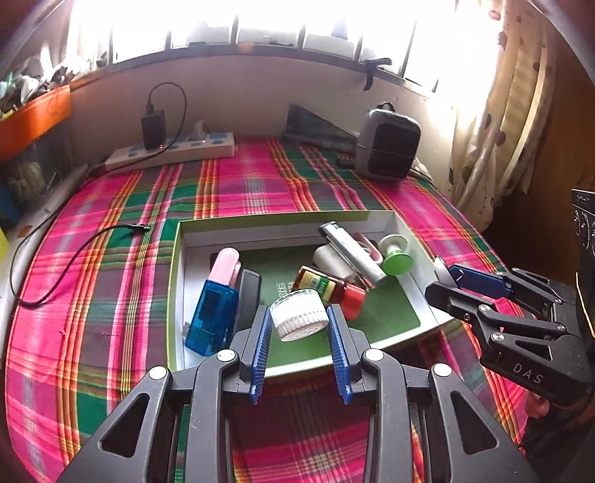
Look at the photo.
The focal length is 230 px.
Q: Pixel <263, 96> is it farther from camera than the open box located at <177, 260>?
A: yep
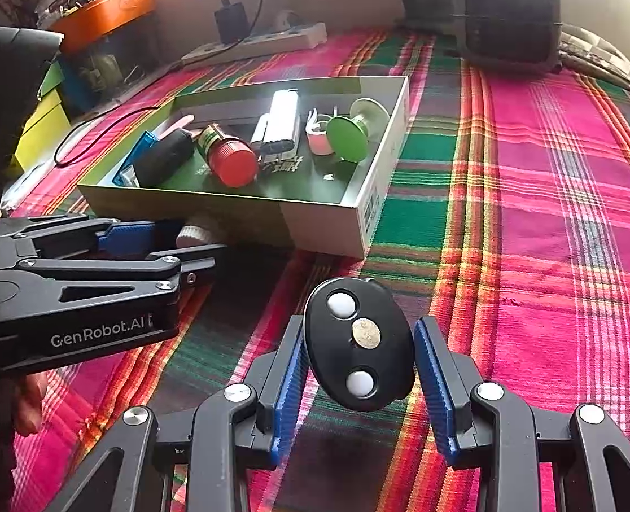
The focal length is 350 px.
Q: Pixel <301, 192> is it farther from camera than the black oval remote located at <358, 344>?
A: yep
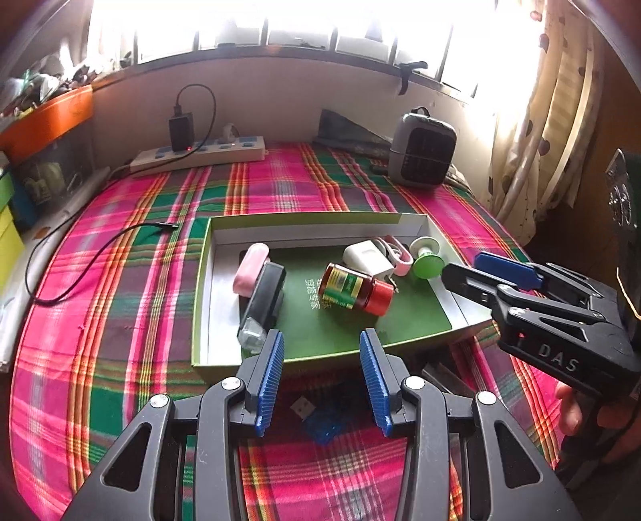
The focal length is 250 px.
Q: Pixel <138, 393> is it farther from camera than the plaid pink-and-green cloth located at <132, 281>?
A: nope
